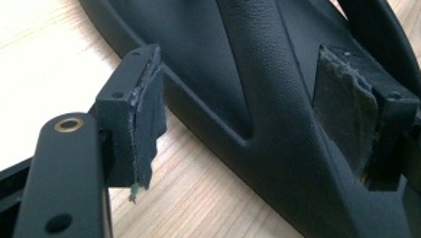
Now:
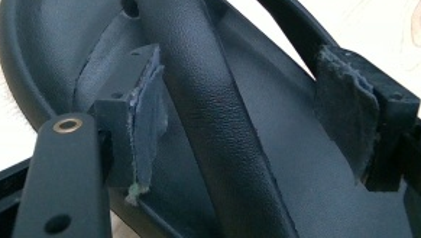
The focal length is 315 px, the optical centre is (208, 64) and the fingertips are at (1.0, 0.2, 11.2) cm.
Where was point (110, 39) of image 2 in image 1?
out of view
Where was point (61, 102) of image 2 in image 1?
[116, 3]
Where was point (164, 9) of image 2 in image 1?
out of view
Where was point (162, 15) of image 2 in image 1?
out of view
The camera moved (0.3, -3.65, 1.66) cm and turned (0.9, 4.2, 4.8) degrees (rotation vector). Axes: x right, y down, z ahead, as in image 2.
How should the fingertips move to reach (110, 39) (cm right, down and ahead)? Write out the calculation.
In image 1: out of view, so can't triangulate
Depth by eye ≈ 15.4 cm
Right of the camera = (x - centre x) * depth / focal length = (110 - 208) * 15.4 / 315 = -4.8 cm
Down from the camera = (y - centre y) * depth / focal length = (39 - 64) * 15.4 / 315 = -1.2 cm
Offset = (right, down, depth) - fingertips = (-4.8, -1.2, 15.4) - (1.0, 0.2, 11.2) = (-5.8, -1.4, 4.2) cm
If I closed now, would that point be between the fingertips? no
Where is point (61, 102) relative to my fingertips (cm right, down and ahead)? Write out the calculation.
In image 1: (116, 3)
Lens distortion: small
With the camera's turn undone = (116, 3) rotated by (-0.9, -4.2, -4.8) degrees = (86, 16)
Shift in y = 16 - 102 = -86 px
Pixels from centre = 16 - 64 = -48 px
Depth = (focal length * move down - pixels from centre * move ahead) / shift = (315 * (-3.65) - (-48) * 1.66) / (-86) = (-1149.75 - (-79.68)) / (-86) = -1070.07 / (-86) = 12.4 cm
Right of the camera = (x - centre x) * depth / focal length = (61 - 208) * 12.4 / 315 = -5.8 cm
Down from the camera = (y - centre y) * depth / focal length = (102 - 64) * 12.4 / 315 = 1.5 cm
Offset = (right, down, depth) - fingertips = (-5.8, 1.5, 12.4) - (1.0, 0.2, 11.2) = (-6.8, 1.3, 1.2) cm
If I closed now, would that point be between the fingertips? no
